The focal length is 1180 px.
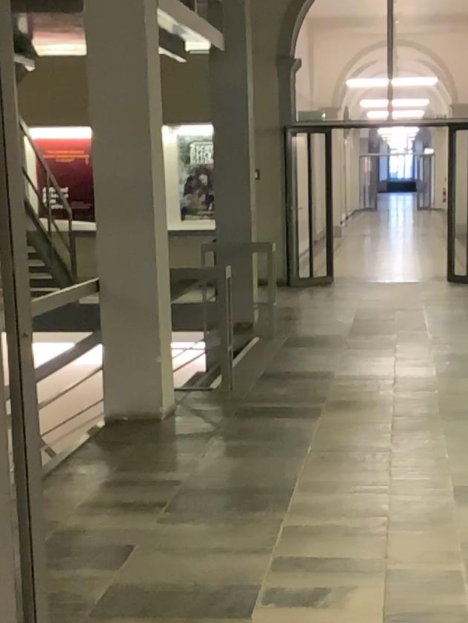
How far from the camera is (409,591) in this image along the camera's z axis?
4.20m

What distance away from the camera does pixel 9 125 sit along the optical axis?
3.14 meters

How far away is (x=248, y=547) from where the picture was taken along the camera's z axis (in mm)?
4756

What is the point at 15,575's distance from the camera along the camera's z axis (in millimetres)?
3126

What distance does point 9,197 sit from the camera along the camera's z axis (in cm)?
316

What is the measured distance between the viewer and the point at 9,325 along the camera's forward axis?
10.4 feet
